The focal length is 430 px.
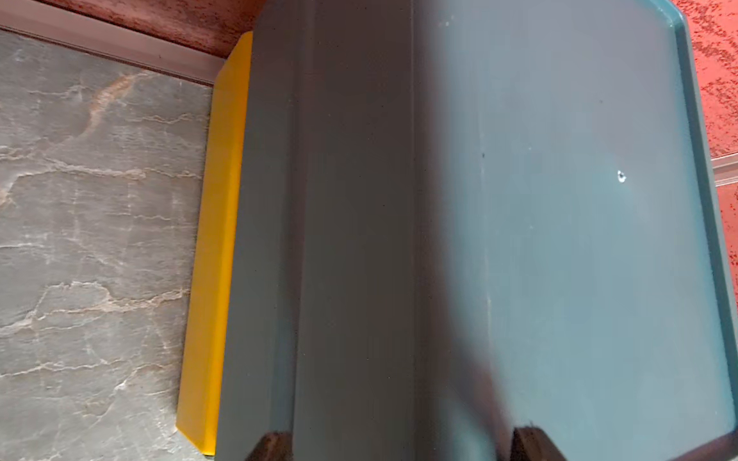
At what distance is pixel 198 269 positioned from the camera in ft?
0.846

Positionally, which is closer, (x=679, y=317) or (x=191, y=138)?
(x=679, y=317)

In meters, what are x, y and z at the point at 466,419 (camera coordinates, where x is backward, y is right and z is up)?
(-0.086, 0.020, -0.034)

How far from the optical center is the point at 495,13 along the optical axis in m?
0.118

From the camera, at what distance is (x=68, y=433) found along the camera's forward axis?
238 millimetres

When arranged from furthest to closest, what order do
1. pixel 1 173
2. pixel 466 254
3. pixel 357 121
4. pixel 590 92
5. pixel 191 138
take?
pixel 191 138 → pixel 1 173 → pixel 590 92 → pixel 357 121 → pixel 466 254

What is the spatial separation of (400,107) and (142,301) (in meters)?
0.220

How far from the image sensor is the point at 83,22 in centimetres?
27.1

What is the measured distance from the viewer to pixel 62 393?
23.9 cm

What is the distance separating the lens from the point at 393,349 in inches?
3.79

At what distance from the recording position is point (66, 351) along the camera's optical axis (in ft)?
0.795

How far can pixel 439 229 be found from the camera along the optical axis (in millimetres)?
92

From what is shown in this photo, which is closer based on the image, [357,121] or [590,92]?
[357,121]

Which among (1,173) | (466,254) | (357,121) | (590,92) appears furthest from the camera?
(1,173)

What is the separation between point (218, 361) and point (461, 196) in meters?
0.158

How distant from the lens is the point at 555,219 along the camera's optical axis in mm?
121

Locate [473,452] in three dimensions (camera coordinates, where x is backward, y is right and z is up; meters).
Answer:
(-0.085, 0.021, -0.040)

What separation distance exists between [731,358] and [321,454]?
0.183 meters

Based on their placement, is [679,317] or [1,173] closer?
[679,317]

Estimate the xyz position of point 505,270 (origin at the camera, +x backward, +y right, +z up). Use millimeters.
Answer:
(-104, 34, -9)

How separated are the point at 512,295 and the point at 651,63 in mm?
148

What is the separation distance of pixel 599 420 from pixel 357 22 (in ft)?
0.426

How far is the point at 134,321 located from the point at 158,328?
1.3 cm
